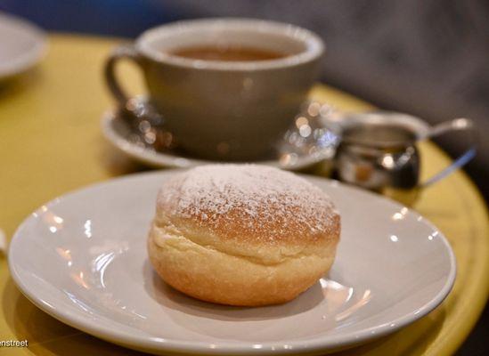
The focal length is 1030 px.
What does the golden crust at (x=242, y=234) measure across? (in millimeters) 87mm.
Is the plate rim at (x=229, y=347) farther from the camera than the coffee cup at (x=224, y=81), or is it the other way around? The coffee cup.
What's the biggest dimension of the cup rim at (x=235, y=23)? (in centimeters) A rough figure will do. 12cm.
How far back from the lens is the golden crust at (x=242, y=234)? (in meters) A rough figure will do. 0.47m.
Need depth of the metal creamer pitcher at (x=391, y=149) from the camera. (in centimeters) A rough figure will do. 58cm.
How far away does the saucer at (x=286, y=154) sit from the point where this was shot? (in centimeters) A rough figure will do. 65cm.
